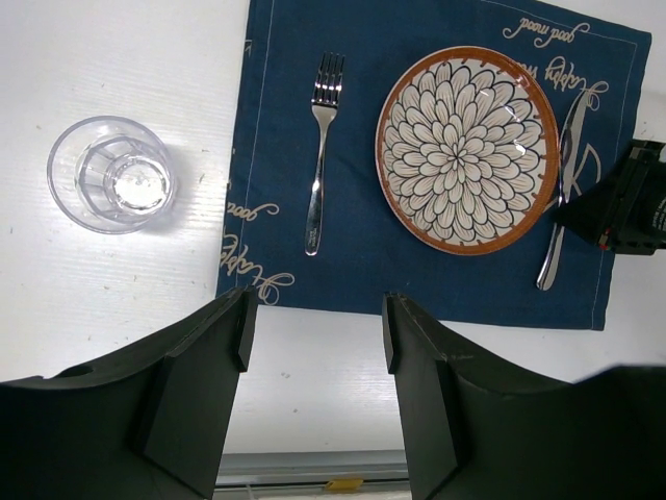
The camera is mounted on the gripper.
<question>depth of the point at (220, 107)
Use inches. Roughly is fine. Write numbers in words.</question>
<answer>Fifteen inches.</answer>
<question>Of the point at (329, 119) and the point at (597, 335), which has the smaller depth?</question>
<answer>The point at (329, 119).</answer>
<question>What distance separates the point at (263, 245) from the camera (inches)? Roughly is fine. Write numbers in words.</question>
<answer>Sixteen inches.</answer>
